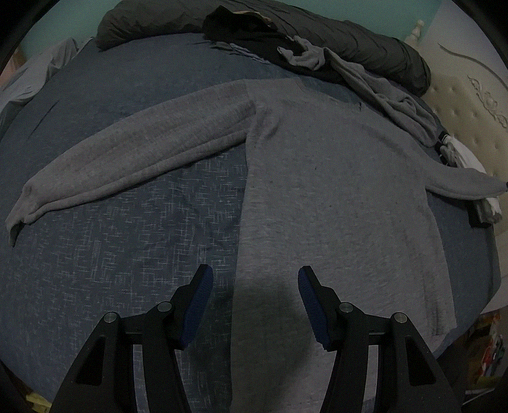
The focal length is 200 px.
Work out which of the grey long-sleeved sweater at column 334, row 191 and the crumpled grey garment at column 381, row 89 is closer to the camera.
grey long-sleeved sweater
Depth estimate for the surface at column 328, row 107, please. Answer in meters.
0.366
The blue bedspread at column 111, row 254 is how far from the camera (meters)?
0.181
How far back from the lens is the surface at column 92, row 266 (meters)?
0.167
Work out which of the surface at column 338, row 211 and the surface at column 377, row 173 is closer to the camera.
surface at column 338, row 211
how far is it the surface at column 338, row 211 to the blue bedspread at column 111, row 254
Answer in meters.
0.298
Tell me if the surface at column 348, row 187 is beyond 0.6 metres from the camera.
no
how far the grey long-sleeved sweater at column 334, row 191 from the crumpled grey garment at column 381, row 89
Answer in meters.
0.511
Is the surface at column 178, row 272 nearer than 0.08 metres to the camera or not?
no
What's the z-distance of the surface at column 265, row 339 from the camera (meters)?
0.173
